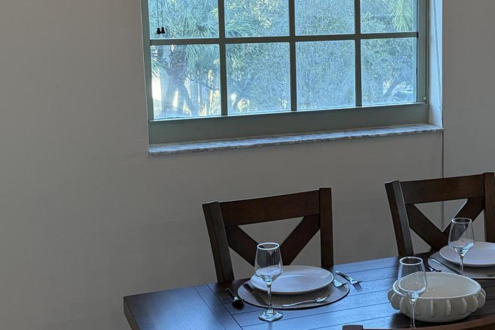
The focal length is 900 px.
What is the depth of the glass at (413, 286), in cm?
259.3
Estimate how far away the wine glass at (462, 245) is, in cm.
302.5
